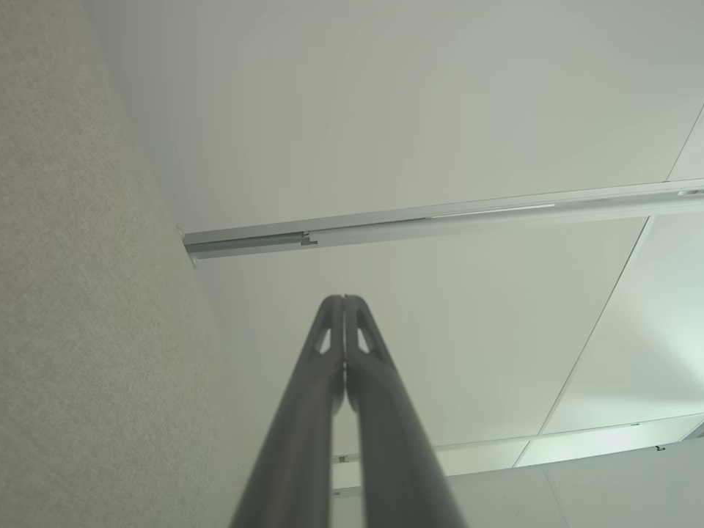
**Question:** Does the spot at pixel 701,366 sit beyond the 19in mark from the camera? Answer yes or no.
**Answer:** Yes

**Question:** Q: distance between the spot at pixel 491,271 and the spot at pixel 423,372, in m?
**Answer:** Looks like 0.383m.

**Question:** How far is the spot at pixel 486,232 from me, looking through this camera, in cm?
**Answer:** I'd say 79.2cm.

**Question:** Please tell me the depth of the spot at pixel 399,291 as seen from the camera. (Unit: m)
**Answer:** I'd say 0.868m.

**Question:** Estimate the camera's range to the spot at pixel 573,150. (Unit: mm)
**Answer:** Looks like 685mm.

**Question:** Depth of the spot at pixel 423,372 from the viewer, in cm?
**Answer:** It's about 105.8cm away.

